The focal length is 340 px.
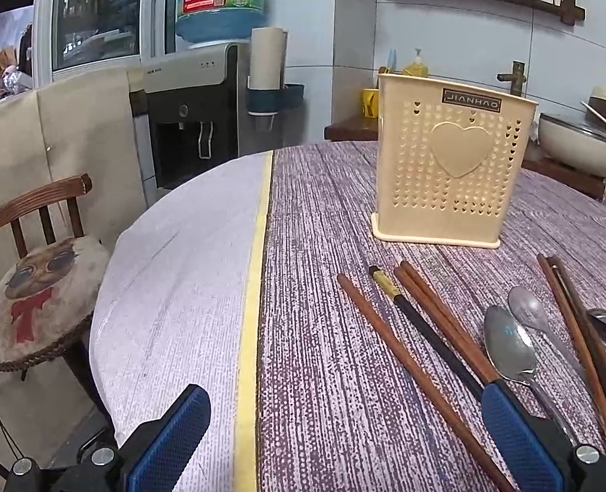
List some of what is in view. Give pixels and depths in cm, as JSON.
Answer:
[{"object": "purple-clothed tabletop", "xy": [345, 414], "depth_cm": 15.6}]

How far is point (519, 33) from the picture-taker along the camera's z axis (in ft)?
2.826

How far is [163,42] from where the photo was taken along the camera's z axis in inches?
35.27

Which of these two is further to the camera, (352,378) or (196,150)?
(196,150)

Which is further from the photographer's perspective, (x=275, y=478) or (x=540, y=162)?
(x=540, y=162)

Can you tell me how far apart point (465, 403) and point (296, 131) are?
989mm

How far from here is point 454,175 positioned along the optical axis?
0.896ft

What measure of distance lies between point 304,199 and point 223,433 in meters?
0.305

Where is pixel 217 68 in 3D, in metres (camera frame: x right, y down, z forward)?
(-0.218, -0.435, 0.727)

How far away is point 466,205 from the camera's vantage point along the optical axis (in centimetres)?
28.7

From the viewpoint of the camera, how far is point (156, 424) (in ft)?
0.262

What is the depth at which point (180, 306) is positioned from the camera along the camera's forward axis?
0.238 m

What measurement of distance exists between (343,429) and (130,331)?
161 millimetres

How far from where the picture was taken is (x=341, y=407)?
0.524 feet

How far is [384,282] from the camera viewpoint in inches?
9.74

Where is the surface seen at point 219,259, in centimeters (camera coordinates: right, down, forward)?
(-7.4, 1.1, 29.4)

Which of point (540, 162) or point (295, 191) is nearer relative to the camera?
point (295, 191)

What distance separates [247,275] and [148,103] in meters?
0.854
